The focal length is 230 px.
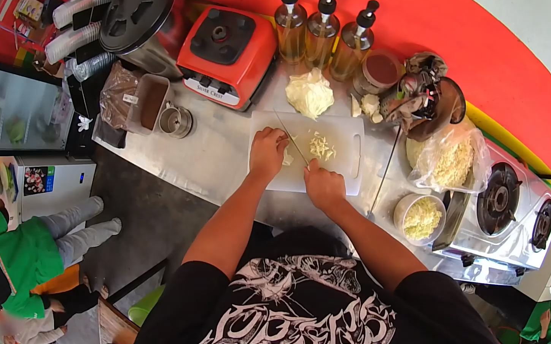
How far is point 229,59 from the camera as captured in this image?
1.484ft

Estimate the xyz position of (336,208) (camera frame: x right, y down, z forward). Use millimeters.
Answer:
(134, 82, 501)

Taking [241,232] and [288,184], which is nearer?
[241,232]

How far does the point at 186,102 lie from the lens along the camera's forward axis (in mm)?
680

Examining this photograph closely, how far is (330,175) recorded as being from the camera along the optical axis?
536 mm

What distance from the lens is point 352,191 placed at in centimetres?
59.9

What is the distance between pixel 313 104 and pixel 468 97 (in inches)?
16.70

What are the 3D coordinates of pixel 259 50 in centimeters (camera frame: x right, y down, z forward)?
(-3.9, -26.4, 46.3)

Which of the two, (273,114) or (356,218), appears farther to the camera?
(273,114)

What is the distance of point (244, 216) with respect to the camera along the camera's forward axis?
434 millimetres

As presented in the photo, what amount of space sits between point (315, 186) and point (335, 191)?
4.8cm

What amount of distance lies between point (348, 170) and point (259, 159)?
0.794 feet

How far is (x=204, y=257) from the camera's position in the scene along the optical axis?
0.333 m

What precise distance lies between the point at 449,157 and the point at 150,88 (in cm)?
87.2

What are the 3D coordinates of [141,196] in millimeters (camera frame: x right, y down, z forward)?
(-1011, 196, 1548)

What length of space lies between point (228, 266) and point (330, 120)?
44.0 cm

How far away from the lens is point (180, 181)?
677 mm

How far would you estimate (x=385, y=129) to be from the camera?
2.244 feet

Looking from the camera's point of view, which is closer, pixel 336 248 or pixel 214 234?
pixel 214 234

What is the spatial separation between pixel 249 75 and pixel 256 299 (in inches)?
18.05

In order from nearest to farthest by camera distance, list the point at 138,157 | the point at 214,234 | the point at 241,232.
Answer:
the point at 214,234
the point at 241,232
the point at 138,157

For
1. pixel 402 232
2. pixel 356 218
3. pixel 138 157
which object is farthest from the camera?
pixel 138 157

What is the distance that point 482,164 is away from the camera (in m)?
0.425
